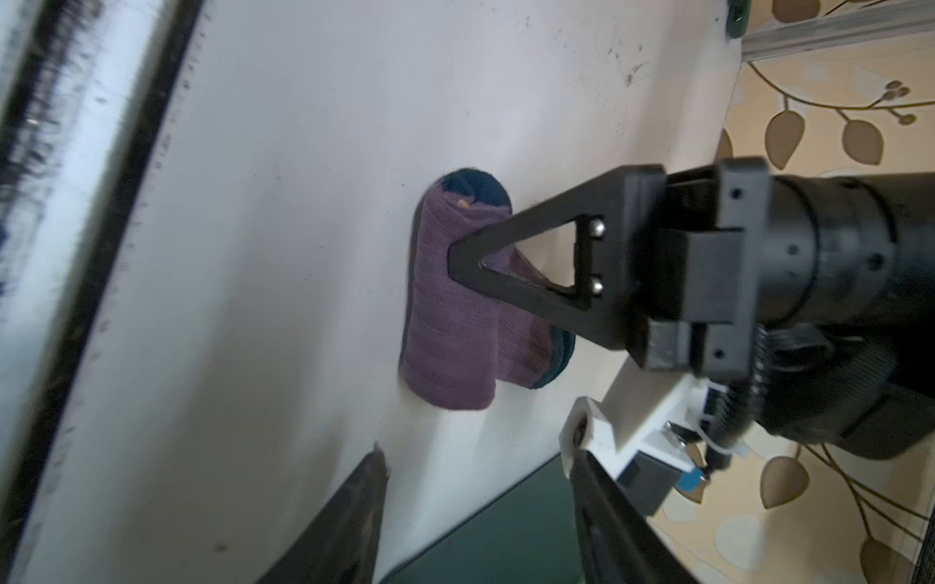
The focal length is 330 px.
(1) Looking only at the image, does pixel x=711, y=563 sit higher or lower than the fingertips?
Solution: Lower
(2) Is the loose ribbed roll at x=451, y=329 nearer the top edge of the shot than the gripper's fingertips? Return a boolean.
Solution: True
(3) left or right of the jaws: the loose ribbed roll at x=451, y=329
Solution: Left
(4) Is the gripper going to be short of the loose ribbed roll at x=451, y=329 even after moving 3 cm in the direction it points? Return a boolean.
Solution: True
